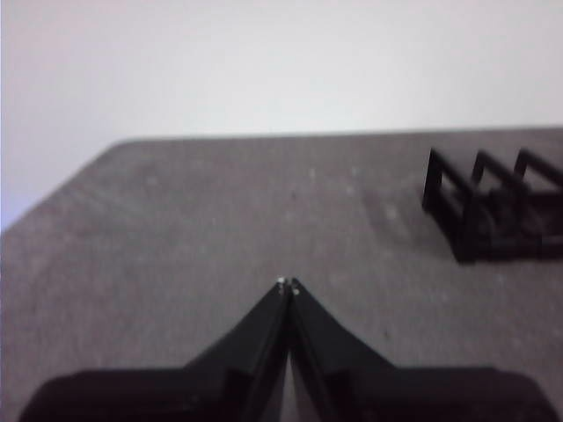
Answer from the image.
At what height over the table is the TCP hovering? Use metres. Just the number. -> 0.152
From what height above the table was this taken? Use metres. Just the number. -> 0.238
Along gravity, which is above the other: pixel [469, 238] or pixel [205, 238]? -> pixel [469, 238]
